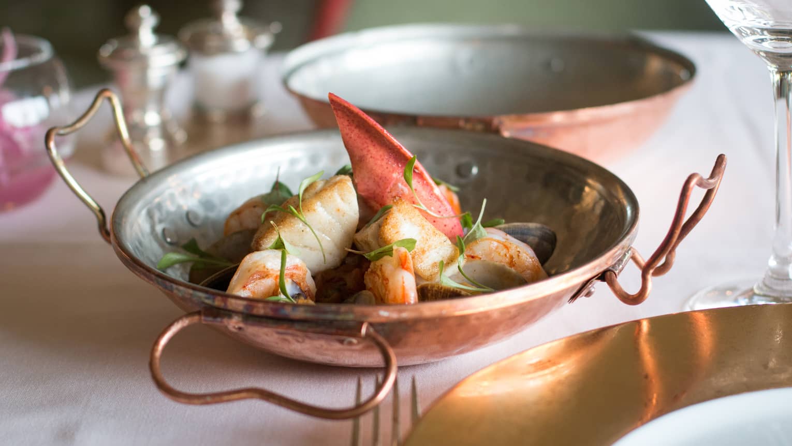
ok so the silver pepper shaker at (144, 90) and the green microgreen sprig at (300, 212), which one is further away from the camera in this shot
the silver pepper shaker
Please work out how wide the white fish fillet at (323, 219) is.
approximately 0.031 m
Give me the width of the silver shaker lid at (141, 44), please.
approximately 0.047 m
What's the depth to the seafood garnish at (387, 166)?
approximately 0.460 m
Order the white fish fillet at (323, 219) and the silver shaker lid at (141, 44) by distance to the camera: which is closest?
the white fish fillet
